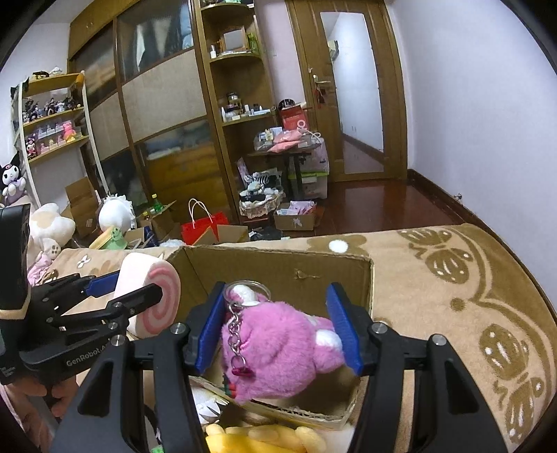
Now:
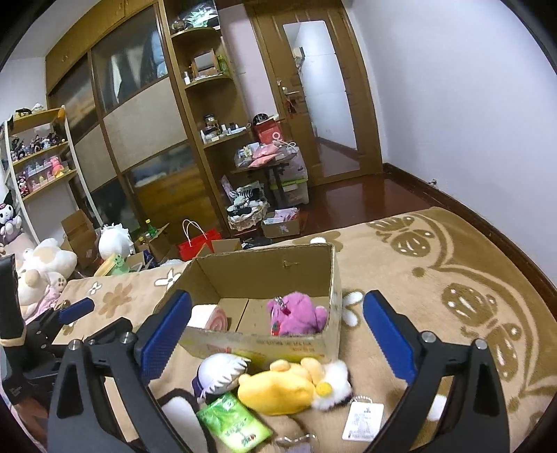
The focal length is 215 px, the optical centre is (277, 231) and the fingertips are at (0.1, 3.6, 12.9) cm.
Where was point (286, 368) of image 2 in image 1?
[274, 438]
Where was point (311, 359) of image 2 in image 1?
[310, 431]
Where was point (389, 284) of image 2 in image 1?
[423, 316]
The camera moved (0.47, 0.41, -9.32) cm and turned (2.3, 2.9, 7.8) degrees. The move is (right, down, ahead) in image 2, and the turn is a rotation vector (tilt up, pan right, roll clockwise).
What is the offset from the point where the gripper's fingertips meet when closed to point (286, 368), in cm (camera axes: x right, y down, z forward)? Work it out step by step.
Match in image 1: (274, 438)
Lens distortion: too large to triangulate
Depth by eye ≈ 18.2 cm
Right of the camera ≈ 0.9 cm
Down from the camera ≈ 13.6 cm
Offset = (right, down, depth) - fingertips = (0.9, 13.6, 18.2) - (0.1, 3.6, 12.9) = (0.8, 10.0, 5.3) cm
Between the fingers? no
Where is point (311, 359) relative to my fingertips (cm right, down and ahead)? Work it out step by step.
Match in image 1: (310, 431)
Lens distortion: too large to triangulate
Depth by eye ≈ 18.6 cm
Right of the camera ≈ 3.3 cm
Down from the camera ≈ 12.9 cm
Offset = (right, down, depth) - fingertips = (3.3, 12.9, 18.6) - (0.1, 3.6, 12.9) = (3.2, 9.3, 5.7) cm
Between the fingers? no
